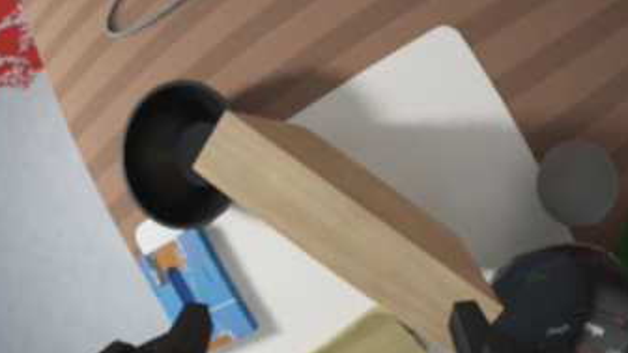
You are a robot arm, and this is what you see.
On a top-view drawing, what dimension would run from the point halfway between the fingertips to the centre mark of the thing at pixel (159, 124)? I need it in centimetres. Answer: 13.7 cm
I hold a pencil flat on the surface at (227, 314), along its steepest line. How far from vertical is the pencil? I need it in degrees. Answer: 90 deg
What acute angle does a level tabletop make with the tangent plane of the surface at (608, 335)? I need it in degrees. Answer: 72 deg
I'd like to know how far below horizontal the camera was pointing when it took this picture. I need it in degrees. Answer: 77 deg
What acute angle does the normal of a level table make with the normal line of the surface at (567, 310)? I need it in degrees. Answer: 0 deg
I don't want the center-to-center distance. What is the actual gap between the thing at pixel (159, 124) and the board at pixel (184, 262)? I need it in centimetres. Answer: 1.5 cm
